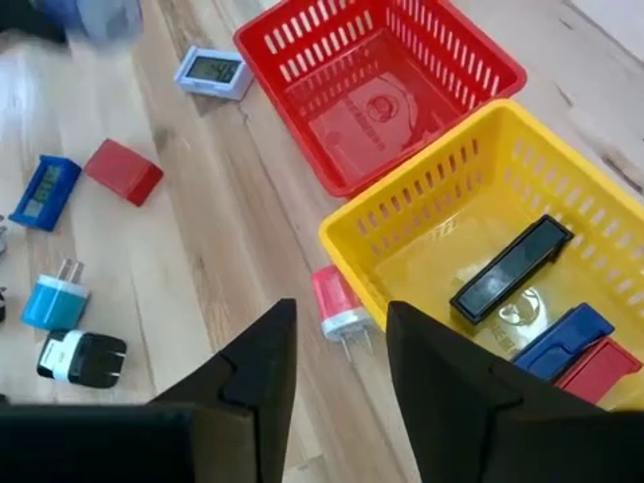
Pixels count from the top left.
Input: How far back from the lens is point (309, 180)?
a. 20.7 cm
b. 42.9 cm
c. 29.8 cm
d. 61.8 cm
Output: c
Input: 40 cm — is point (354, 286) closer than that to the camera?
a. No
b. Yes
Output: b
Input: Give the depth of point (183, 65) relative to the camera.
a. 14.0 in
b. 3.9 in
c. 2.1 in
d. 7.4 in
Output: a
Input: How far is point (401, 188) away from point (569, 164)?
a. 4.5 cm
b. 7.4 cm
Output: b
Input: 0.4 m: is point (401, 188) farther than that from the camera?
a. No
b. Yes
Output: a
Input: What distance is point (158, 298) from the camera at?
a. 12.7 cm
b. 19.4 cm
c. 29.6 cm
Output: c
